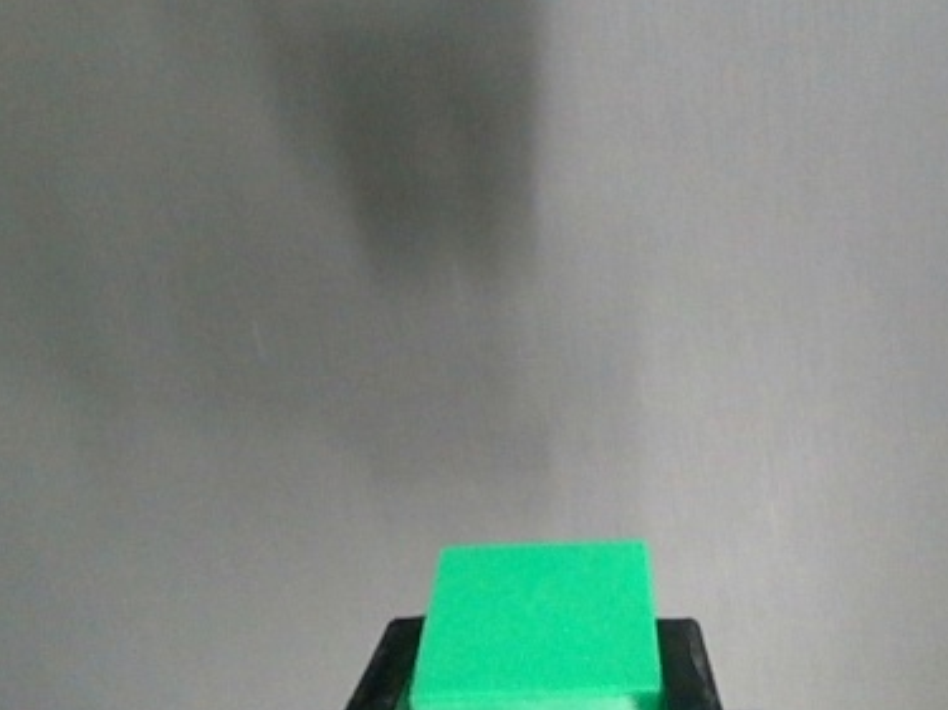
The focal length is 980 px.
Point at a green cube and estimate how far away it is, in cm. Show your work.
Pixel: (537, 696)
Edge pixels: (413, 709), (661, 700)
Size in pixels = √((661 - 413)² + (709 - 700)²) = 248 px
Physical size ≈ 3.4 cm
Depth = focal length · physical size / size in pixels = 980 · 3.4 / 248 = 13.4 cm
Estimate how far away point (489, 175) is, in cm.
20.4
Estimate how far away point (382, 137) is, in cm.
19.8
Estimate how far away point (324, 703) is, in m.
0.279
